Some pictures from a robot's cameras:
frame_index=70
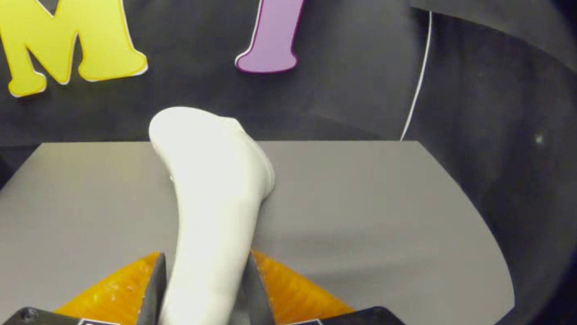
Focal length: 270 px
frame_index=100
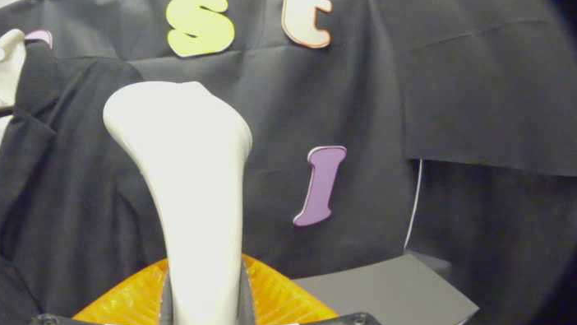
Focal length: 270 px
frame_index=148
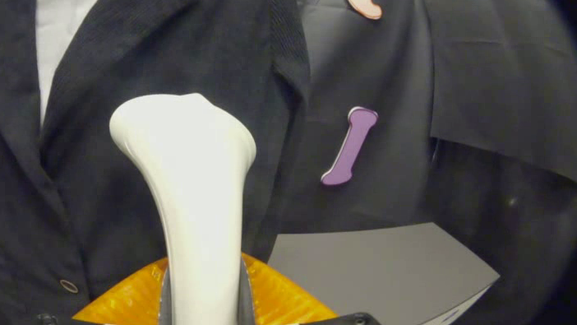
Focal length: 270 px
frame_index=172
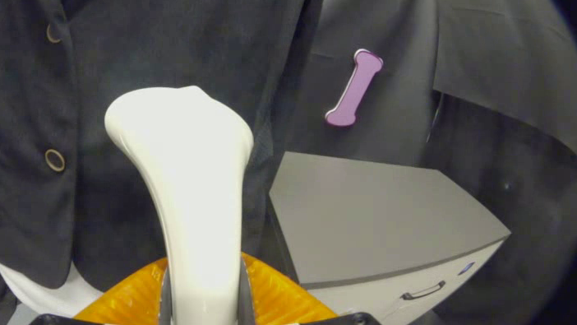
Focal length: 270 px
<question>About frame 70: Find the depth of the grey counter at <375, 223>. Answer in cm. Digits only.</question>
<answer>20.5</answer>
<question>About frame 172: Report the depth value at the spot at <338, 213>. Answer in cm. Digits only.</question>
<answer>31.7</answer>
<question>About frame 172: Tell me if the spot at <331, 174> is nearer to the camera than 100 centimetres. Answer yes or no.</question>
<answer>yes</answer>
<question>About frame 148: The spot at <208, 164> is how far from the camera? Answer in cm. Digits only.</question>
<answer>12.7</answer>
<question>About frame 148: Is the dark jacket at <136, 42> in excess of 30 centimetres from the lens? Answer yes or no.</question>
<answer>no</answer>
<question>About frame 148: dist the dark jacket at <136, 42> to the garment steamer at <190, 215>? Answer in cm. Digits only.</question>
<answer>15.6</answer>
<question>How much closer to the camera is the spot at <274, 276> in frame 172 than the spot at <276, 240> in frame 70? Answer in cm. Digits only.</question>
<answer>6.1</answer>
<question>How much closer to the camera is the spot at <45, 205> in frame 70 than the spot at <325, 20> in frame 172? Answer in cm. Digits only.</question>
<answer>50.2</answer>
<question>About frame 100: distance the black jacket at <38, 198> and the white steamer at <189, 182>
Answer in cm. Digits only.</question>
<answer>23.9</answer>
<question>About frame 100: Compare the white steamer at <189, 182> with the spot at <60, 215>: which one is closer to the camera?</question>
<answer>white steamer at <189, 182></answer>
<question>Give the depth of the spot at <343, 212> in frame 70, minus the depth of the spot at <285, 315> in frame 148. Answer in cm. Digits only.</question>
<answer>12.6</answer>
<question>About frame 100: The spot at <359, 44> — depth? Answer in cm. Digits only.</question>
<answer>77.8</answer>
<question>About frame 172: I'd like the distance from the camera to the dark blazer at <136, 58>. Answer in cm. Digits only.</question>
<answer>15.7</answer>
